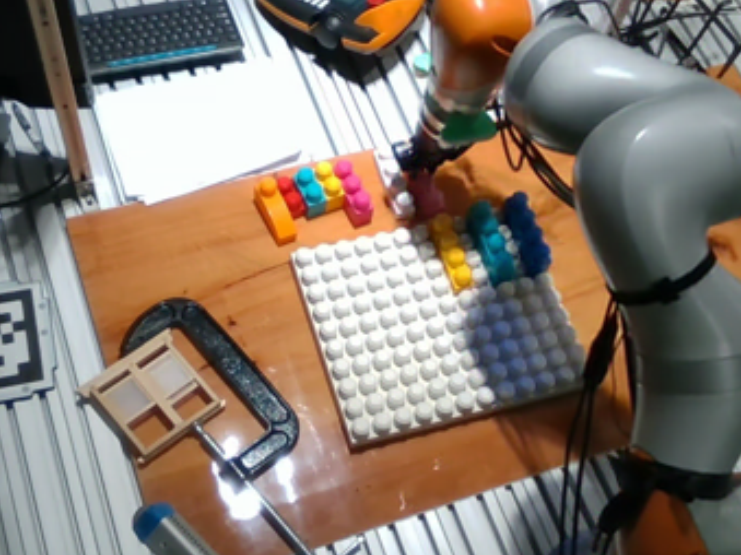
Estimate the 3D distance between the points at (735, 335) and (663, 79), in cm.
27.0
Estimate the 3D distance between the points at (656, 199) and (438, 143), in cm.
59.0
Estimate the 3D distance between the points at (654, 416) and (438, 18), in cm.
55.9
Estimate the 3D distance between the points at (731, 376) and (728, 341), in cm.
3.4
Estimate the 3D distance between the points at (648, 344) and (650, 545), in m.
0.194
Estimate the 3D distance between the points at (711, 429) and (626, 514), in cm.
12.1
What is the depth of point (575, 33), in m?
1.057
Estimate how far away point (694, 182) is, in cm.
88.7
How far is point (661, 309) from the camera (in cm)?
92.8
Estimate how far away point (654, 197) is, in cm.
88.5
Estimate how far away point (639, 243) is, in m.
0.900
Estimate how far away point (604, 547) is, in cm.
101.2
